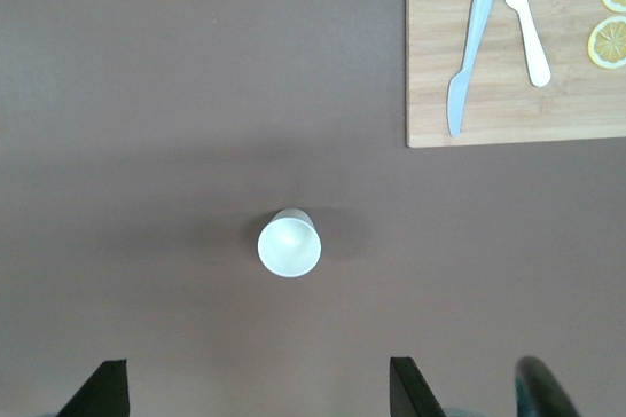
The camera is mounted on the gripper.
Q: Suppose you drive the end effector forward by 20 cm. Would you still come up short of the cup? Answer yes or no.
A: yes
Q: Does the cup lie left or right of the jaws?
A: right
